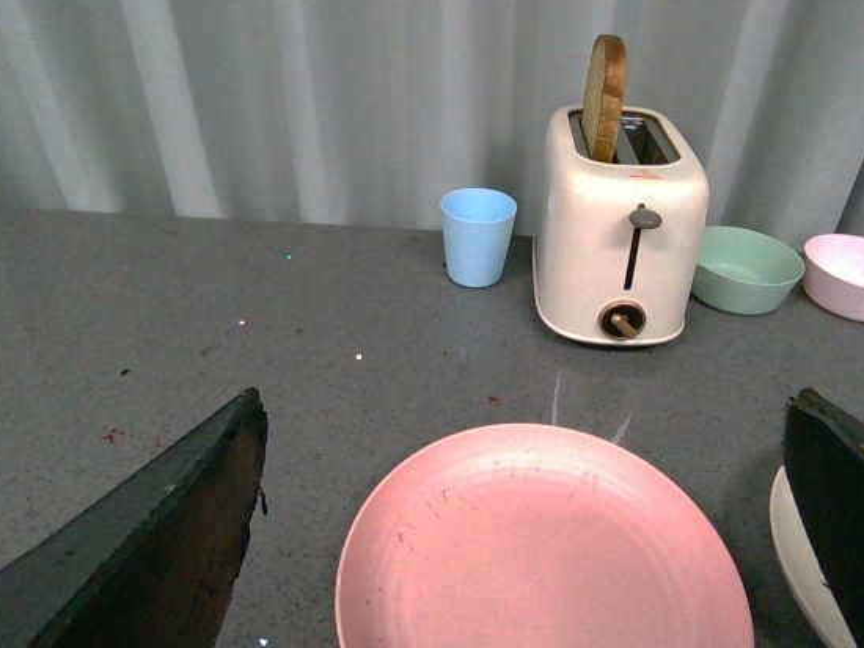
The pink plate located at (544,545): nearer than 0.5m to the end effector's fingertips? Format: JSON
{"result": true}

